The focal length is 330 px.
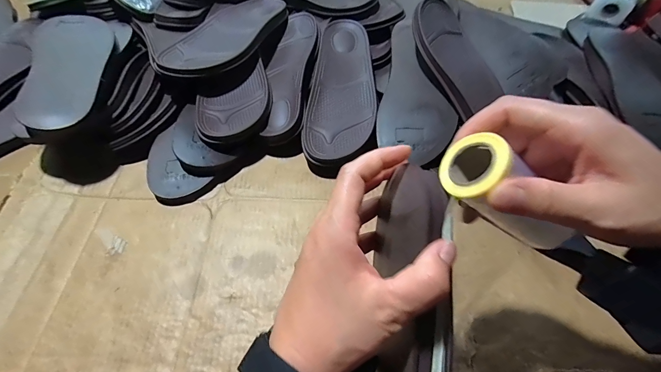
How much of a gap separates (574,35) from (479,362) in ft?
2.029

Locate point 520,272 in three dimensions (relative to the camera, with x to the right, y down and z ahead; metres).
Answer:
(0.213, 0.098, 0.379)

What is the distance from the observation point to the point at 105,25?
521mm

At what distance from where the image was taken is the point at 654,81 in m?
0.513

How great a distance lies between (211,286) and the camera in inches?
14.04

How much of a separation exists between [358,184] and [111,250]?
33.4cm

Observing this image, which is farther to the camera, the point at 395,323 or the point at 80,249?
the point at 80,249

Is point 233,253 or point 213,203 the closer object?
point 233,253

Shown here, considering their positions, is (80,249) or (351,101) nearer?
(80,249)

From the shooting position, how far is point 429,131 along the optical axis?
1.460 ft

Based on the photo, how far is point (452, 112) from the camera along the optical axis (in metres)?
0.457

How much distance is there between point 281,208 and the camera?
414 millimetres

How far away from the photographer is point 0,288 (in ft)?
1.116

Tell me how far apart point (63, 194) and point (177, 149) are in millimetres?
160

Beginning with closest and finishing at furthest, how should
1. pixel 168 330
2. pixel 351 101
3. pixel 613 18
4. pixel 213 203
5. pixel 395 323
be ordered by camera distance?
pixel 395 323 < pixel 168 330 < pixel 213 203 < pixel 351 101 < pixel 613 18

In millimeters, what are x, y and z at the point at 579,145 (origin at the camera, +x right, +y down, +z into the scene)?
(130, -21, 179)

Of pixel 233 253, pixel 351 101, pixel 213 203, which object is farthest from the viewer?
pixel 351 101

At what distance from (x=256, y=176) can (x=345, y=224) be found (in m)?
0.285

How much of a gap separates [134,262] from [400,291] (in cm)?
32.9

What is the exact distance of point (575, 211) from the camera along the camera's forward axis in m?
0.173

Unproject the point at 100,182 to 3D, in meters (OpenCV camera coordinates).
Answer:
(-0.311, -0.004, 0.442)

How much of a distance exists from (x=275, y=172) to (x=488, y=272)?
0.288 meters

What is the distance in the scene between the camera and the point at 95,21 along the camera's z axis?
521mm
